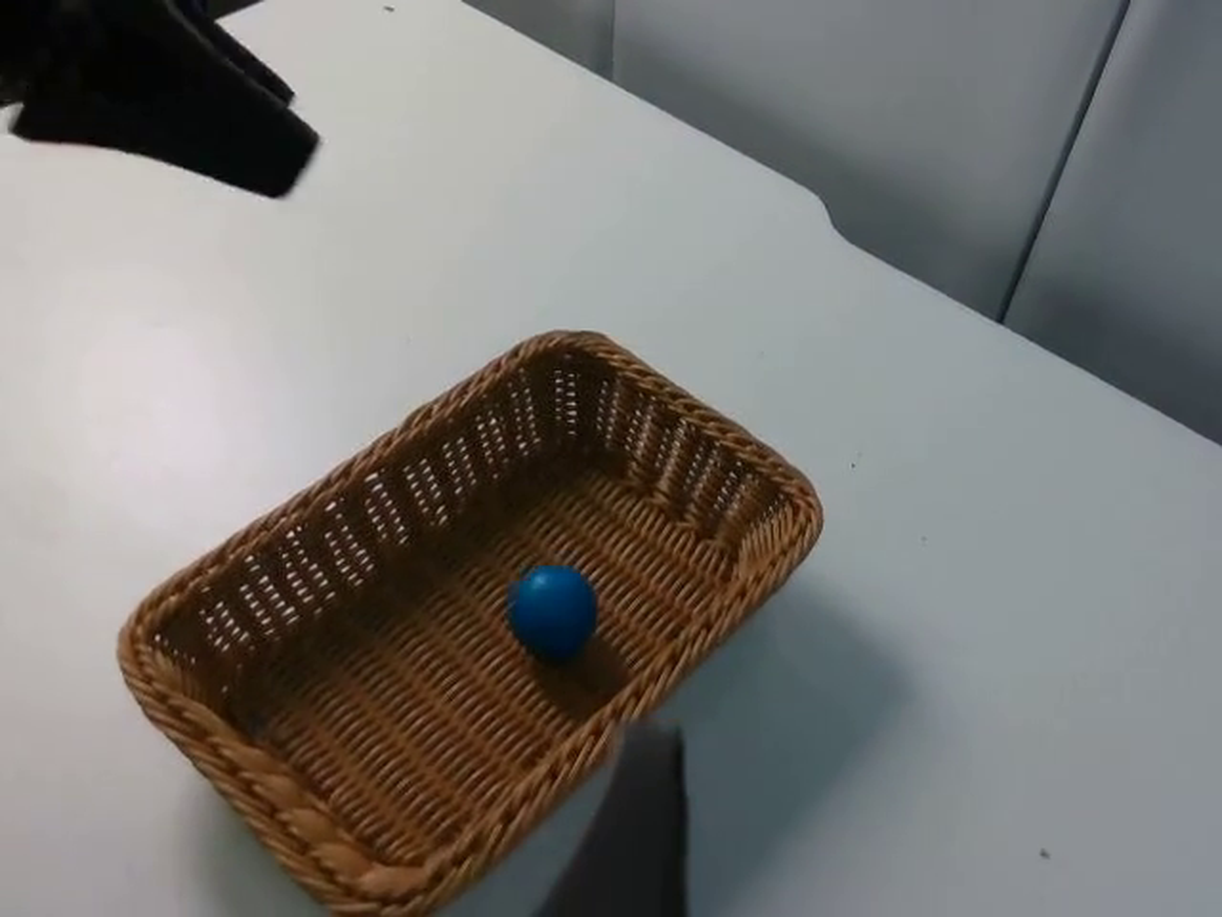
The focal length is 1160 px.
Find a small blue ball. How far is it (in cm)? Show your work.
Location: (554, 606)
Opposite edges: (552, 566), (552, 661)
Size in pixels = 661 - 566 = 95 px
Physical size: about 4.6 cm
Distance = focal length * physical size / size in pixels = 1160 * 4.6 / 95 = 56.2 cm
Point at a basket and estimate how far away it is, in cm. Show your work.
Location: (333, 663)
Opposite edges: (235, 807), (691, 397)
Size in pixels = sqrt((691 - 235)^2 + (807 - 397)^2) = 613 px
Physical size: about 29.8 cm
Distance = focal length * physical size / size in pixels = 1160 * 29.8 / 613 = 56.4 cm
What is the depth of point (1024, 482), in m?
0.673
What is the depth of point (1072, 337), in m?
0.799
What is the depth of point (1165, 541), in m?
0.650
